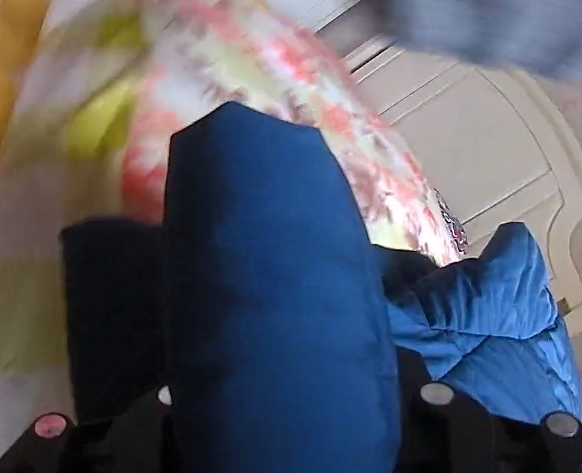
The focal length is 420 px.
**Question:** How far into the scene is the spot at <163, 116>, counting from the camera? No need to be exact.
**Answer:** Approximately 225 mm.

**Question:** the depth at the jacket seen at <273, 308>? No need to be exact.
**Answer:** Approximately 79 mm.

**Question:** Given the spot at <432, 89> and the spot at <184, 452>, return the one closer to the camera.
**Answer:** The spot at <184, 452>.

**Question:** Is the spot at <361, 20> more distant from the camera than 3500 mm?
**Answer:** No.

**Question:** Determine the distance from the spot at <432, 89> to the jacket seen at <273, 308>. No need to be exact.
**Answer:** Approximately 1672 mm.

**Question:** How far away from the viewer does the spot at <471, 243> sit? No need to be exact.
**Answer:** Approximately 1285 mm.

**Question:** Of the spot at <527, 339> and the spot at <548, 158>, which one is farther from the camera?
**Answer:** The spot at <548, 158>.

**Question:** how far the spot at <184, 452> from the spot at <361, 20>
No need to be exact.
**Answer:** Approximately 2225 mm.

